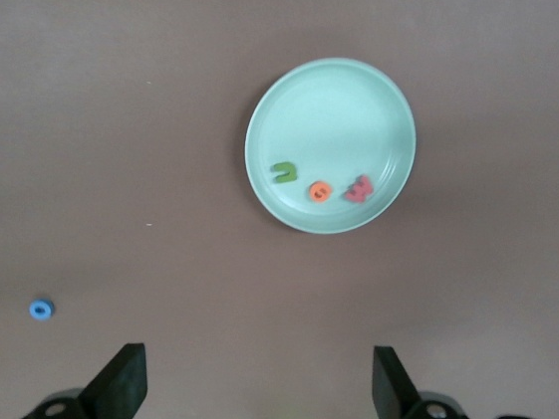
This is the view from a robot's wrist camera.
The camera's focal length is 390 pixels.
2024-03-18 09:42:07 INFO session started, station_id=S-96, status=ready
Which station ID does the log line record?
The log line records station ID S-96.
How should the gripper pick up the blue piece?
Center the jaws over it and close them gently around its outer edge, since it is small and close to the surface.
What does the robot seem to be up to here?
Possibly putting small pieces on a plate
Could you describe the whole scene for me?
A pale turquoise plate sits on a plain brownish-grey surface, holding a green squiggly piece, an orange ring-like piece and a pinkish-red piece. A small blue ring-like piece lies off the plate on the left. Two dark gripper fingers reach in from the bottom edge.
Is point <459, 248> at a shallower depth than the green plate @ <330, 113>?
no
